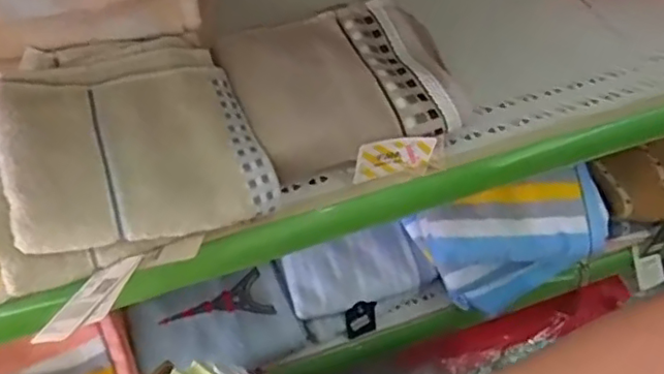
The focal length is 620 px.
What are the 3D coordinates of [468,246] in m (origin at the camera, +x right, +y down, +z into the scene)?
(0.150, 0.065, 0.691)

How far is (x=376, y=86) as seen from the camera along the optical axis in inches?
20.47

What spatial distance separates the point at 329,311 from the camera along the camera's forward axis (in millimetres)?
765

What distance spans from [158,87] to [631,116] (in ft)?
1.43

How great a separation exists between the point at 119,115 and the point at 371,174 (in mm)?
206

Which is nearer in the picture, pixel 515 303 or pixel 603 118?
pixel 603 118

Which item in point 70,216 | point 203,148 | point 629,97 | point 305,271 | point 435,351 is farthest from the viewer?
point 435,351

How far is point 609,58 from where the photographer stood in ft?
2.91

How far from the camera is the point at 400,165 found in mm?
525

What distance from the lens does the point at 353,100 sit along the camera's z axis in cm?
50.8

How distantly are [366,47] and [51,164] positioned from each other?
283mm

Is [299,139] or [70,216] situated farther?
[299,139]

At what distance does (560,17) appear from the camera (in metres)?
0.86

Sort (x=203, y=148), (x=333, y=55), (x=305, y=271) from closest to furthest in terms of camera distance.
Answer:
(x=203, y=148), (x=333, y=55), (x=305, y=271)

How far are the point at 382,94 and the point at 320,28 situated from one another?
3.86 inches

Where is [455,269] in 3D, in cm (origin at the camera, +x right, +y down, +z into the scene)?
(14.1, 9.3, 71.6)

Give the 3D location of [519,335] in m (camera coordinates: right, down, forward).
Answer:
(0.307, 0.241, 1.035)

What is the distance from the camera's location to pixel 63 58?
1.670 feet

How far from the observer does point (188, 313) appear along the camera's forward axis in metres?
0.74

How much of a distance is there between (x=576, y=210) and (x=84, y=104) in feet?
1.72

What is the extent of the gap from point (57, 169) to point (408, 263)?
482 millimetres

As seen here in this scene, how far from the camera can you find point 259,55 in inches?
20.65

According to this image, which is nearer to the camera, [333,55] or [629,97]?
[333,55]
